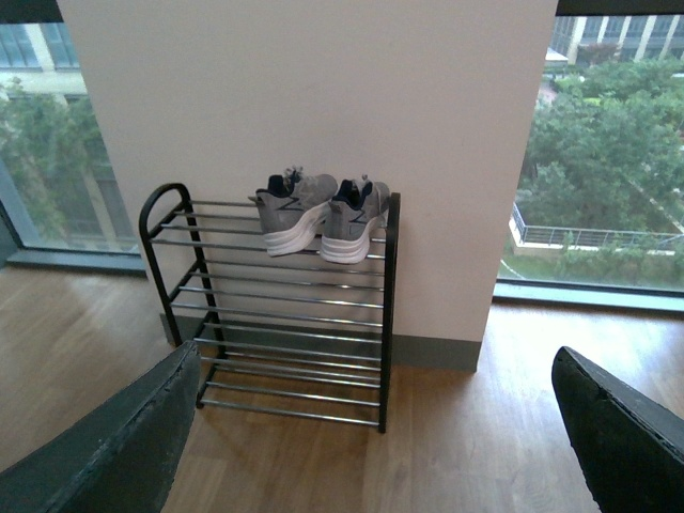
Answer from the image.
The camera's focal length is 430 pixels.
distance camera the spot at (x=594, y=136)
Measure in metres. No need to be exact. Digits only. 1.05
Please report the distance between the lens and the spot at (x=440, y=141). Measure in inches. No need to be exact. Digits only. 28
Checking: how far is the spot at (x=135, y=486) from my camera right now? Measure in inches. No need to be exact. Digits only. 3
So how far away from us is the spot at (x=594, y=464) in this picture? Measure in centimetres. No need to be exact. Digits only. 9
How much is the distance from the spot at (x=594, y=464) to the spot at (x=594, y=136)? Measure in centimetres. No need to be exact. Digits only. 118
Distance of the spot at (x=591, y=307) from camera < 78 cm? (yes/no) No
